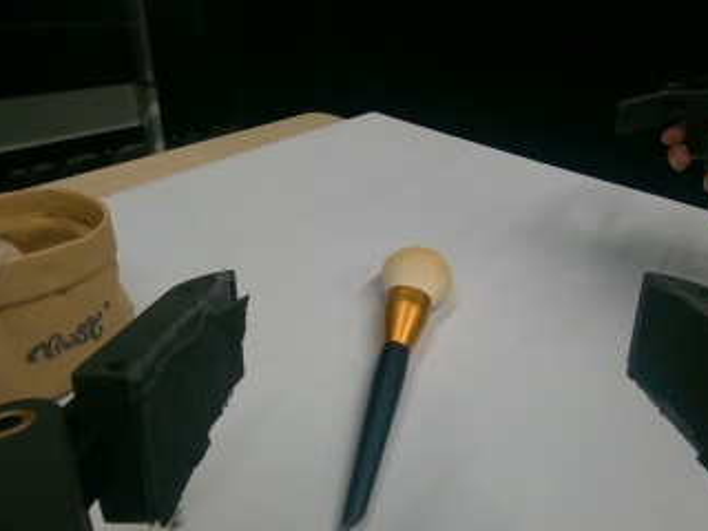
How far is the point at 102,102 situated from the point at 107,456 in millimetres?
1944

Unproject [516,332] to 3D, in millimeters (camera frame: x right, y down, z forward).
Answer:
(107, 44, 308)

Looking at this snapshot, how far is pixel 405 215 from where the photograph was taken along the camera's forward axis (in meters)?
0.432

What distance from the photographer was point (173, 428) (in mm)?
66

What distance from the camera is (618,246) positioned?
1.375ft

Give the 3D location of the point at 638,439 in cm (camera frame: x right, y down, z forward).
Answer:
(15.1, 9.2, 24.2)

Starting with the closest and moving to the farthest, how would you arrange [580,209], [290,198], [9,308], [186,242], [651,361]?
[651,361] → [9,308] → [186,242] → [290,198] → [580,209]

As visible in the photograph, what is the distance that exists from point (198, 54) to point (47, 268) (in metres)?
2.364

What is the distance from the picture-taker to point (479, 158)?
571 millimetres

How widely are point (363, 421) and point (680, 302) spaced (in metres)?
0.177

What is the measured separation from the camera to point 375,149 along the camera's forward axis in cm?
56.4

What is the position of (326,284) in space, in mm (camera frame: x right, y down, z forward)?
(-18, 13, 336)

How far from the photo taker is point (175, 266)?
338 mm

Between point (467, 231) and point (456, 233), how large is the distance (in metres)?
0.012

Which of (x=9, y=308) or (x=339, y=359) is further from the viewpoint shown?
(x=339, y=359)

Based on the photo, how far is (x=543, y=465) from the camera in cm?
22.5

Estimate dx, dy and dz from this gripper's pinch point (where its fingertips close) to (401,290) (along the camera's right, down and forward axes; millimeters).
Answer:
(11, 8, 181)

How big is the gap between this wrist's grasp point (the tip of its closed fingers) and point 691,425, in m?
0.057

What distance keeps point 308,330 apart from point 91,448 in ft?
0.781

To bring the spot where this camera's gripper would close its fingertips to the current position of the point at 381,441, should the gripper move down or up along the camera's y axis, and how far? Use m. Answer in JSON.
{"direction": "down", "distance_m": 0.073}

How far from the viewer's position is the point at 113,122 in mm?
1779

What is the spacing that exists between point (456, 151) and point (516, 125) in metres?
0.240

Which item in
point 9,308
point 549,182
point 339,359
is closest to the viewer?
point 9,308

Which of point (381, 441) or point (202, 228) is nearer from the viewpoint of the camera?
point (381, 441)

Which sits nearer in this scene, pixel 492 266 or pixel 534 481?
pixel 534 481

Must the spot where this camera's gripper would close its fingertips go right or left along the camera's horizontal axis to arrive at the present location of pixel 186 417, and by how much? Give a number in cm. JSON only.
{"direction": "left", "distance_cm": 4.3}

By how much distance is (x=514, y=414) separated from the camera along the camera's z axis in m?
0.250
